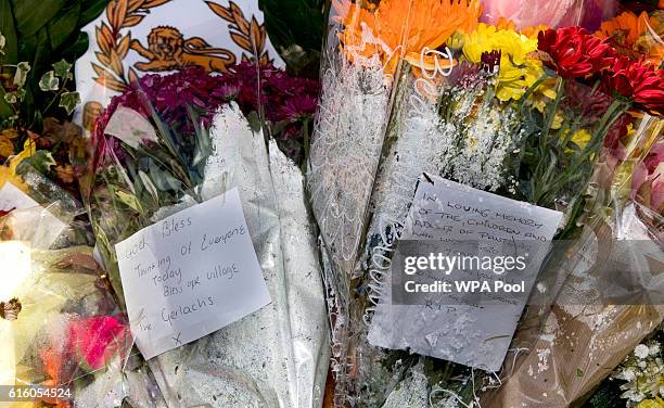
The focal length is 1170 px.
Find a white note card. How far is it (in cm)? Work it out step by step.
Location: (450, 316)
Edge pixels: (431, 355), (496, 196)
Apparent size = √((496 - 431)² + (355 - 196)²) = 172 px
Real size ≈ 14.6 cm
Depth = focal length · real size / apparent size = 1170 · 14.6 / 172 = 99.3 cm
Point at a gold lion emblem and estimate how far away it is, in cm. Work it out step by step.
Location: (180, 52)
Edge pixels: (130, 46), (234, 60)
Apparent size = √((234 - 130)² + (60 - 46)²) = 105 px
Real size ≈ 11.7 cm
Depth = focal length · real size / apparent size = 1170 · 11.7 / 105 = 130.4 cm
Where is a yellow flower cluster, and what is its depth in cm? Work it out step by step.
Location: (510, 58)
Edge pixels: (475, 28), (533, 84)
Apparent size = √((533 - 475)² + (84 - 28)²) = 81 px
Real size ≈ 6.6 cm
Depth = focal length · real size / apparent size = 1170 · 6.6 / 81 = 95.3 cm
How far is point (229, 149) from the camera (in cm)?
104.1
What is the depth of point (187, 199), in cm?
103.9
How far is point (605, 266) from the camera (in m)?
0.978
